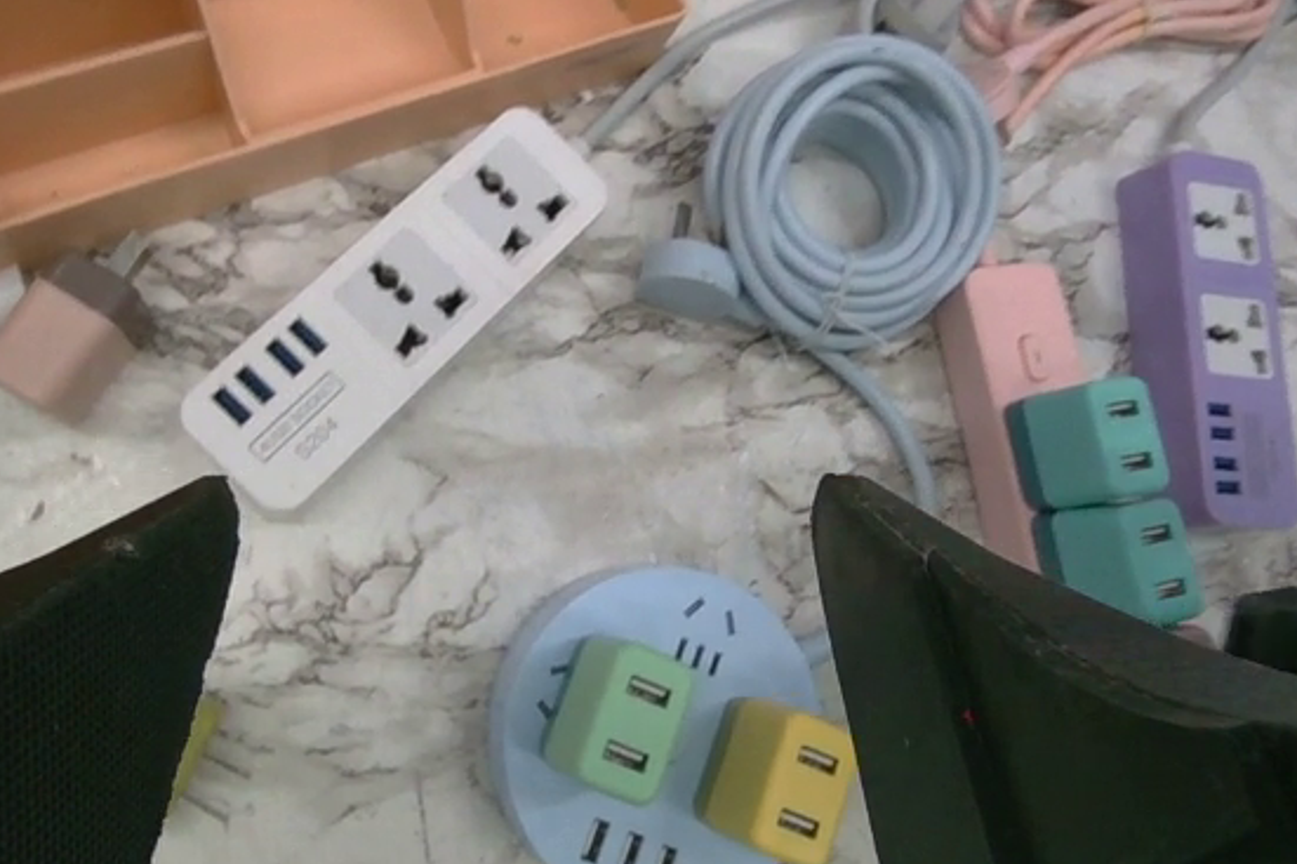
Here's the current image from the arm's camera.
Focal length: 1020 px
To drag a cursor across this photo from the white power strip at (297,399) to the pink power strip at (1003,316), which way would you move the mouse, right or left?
right
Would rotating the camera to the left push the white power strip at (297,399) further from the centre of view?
no
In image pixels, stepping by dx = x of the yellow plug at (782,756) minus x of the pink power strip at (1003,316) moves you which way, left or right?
left
